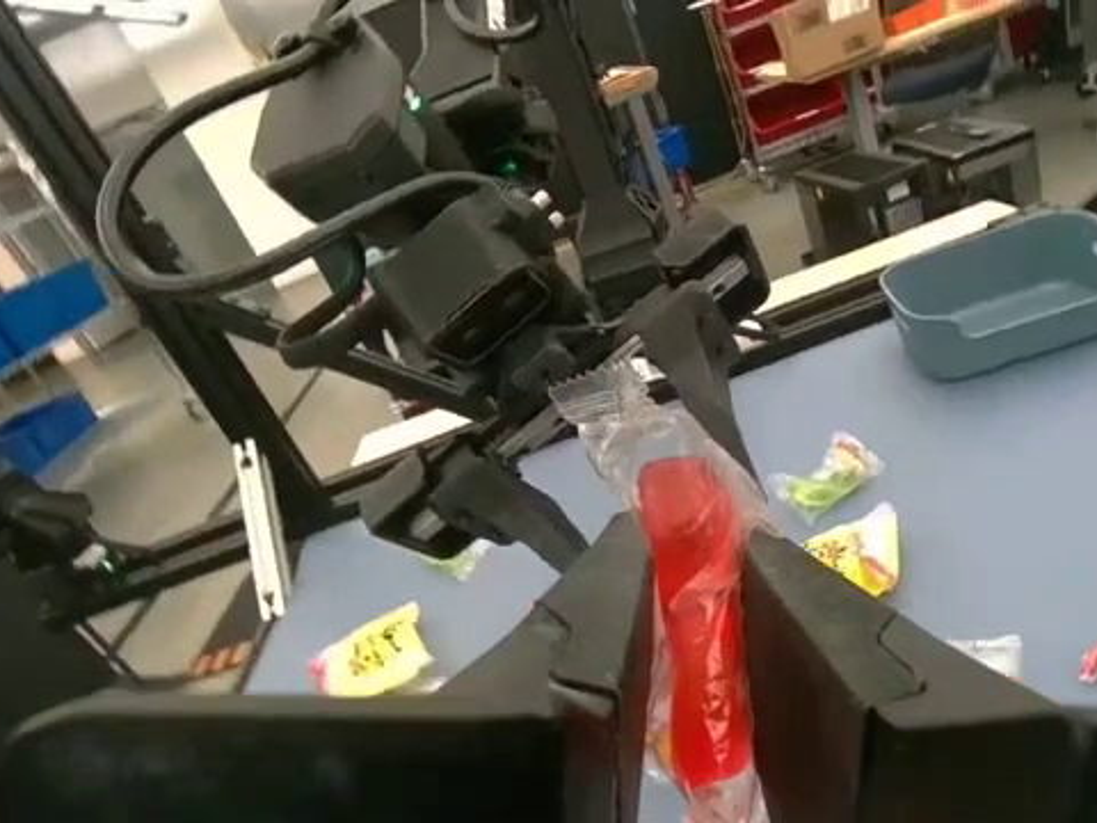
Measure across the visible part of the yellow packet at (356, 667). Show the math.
Real size ≈ 7.0 cm
Edges: (318, 687), (420, 636)
Size in pixels = √((420 − 318)² + (687 − 636)²) = 114 px
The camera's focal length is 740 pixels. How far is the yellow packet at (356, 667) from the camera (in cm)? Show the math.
Distance from the camera = focal length × real size ÷ size in pixels = 740 × 7.0 ÷ 114 = 45.4 cm
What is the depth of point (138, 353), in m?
4.387
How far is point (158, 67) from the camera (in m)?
4.262
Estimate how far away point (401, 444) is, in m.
0.750
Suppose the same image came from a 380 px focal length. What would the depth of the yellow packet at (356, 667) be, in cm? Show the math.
Distance from the camera = focal length × real size ÷ size in pixels = 380 × 7.0 ÷ 114 = 23.3 cm
